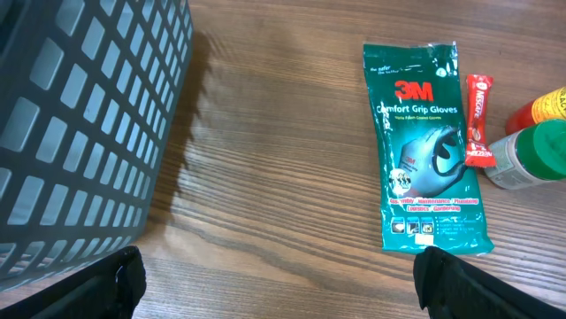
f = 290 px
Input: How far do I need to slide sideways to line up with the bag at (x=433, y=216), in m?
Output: It comes to 0.182 m to the right.
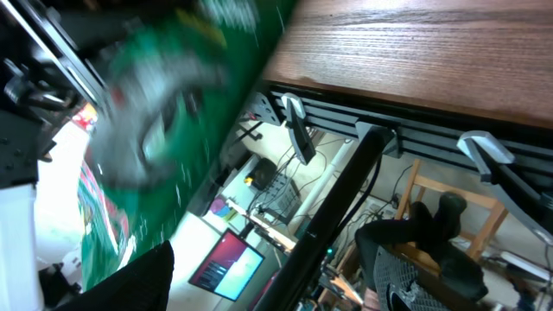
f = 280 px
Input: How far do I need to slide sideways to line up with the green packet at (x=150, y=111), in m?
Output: It comes to 0.068 m to the left.
